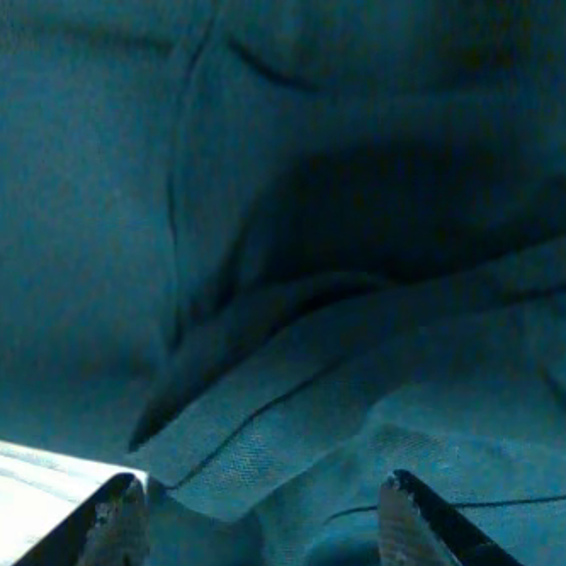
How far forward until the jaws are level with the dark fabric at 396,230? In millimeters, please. 85 mm
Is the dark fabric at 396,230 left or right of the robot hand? right
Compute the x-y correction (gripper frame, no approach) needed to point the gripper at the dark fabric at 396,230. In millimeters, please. 40 mm to the right, then 21 mm up
